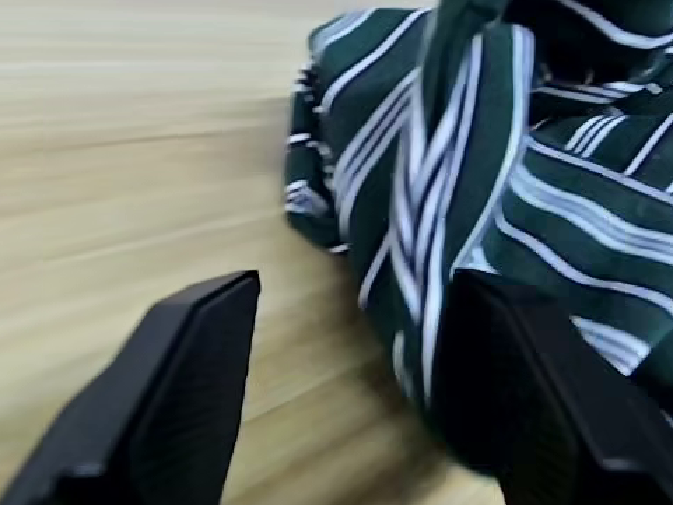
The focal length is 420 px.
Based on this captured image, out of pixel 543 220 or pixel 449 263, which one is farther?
pixel 543 220

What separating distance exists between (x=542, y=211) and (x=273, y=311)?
0.09m

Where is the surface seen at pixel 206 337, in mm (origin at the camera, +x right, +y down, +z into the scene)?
(-22, 14, 70)

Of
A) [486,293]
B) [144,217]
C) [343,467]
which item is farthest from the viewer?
[144,217]

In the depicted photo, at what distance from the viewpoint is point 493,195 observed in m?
0.09

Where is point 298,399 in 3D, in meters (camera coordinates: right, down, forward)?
(-0.010, 0.039, 0.110)

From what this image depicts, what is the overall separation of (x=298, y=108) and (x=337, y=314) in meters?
0.08

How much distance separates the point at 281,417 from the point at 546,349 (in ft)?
0.22

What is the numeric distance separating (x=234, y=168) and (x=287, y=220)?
3.3 cm

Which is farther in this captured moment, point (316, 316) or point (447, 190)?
point (316, 316)

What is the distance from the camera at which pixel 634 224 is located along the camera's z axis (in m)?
0.12

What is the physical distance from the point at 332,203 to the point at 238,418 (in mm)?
86

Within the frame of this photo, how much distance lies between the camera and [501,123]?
94mm

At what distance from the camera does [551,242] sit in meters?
0.12

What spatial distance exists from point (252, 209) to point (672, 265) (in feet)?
0.41

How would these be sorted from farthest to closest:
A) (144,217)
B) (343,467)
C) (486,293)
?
(144,217), (343,467), (486,293)

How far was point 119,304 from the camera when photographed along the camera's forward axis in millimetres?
114

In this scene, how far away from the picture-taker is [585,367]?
60 mm

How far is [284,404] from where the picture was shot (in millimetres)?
108

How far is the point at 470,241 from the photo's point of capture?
94mm

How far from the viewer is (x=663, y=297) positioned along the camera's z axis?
0.11 metres

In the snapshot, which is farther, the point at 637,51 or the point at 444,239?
the point at 637,51

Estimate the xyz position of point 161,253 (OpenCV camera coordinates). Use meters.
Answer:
(-0.054, 0.000, 0.129)
